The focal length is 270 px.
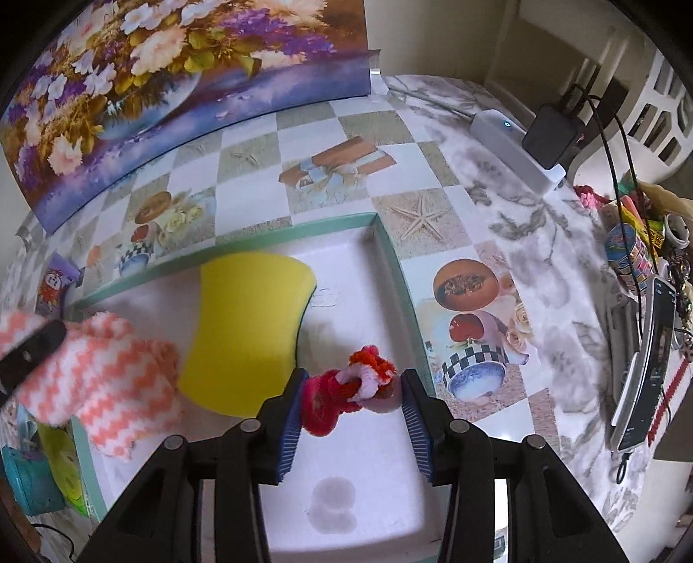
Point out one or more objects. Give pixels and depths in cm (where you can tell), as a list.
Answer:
- phone [650,360]
- yellow sponge [247,329]: 13.8 cm
- flower painting [152,78]

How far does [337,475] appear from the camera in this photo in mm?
140

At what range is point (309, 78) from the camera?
22.4 cm

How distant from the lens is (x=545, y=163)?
184 millimetres

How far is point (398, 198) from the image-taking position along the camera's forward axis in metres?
0.203

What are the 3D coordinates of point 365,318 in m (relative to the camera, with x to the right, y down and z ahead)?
(0.009, 0.009, 0.171)

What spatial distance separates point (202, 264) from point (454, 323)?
173mm

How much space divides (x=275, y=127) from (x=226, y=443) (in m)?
0.296

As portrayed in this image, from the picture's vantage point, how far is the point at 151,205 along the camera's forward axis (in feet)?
0.695

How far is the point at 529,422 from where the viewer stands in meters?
0.147

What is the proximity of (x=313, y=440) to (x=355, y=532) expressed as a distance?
7.4 cm

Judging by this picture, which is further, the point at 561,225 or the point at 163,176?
the point at 163,176

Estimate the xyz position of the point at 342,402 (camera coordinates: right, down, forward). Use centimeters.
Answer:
(-0.4, 4.2, 10.8)

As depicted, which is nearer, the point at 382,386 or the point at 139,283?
the point at 382,386

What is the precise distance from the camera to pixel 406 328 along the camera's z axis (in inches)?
6.06

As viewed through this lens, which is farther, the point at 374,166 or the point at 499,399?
the point at 374,166

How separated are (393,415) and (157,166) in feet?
1.218

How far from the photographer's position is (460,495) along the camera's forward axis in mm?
49
